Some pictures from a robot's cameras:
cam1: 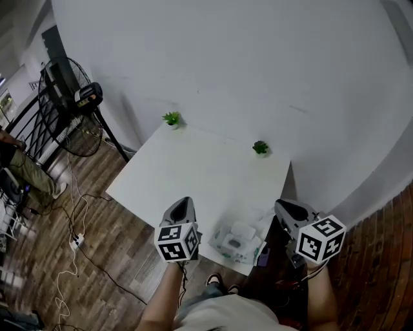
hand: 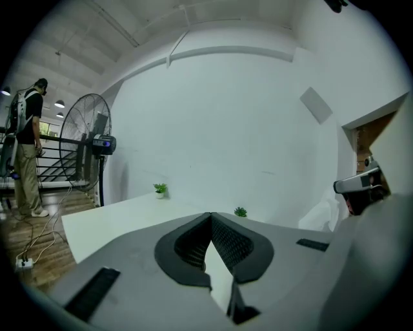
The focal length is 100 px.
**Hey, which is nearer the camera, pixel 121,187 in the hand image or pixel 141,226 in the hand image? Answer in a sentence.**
The closer one is pixel 141,226 in the hand image.

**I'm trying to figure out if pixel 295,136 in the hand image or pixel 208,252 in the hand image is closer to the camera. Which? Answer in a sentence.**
The nearer one is pixel 208,252 in the hand image.

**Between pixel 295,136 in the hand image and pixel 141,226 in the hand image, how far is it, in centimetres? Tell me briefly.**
Looks like 91.5 cm.

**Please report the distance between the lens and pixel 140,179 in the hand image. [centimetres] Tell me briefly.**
71.0 cm from the camera.

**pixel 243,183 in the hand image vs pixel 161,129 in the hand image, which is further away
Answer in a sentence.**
Pixel 161,129 in the hand image is further.

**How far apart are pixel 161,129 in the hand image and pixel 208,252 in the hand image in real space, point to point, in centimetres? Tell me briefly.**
Just about 78.8 cm.

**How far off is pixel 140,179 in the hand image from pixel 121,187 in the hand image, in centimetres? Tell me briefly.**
Roughly 33.1 cm in a straight line.

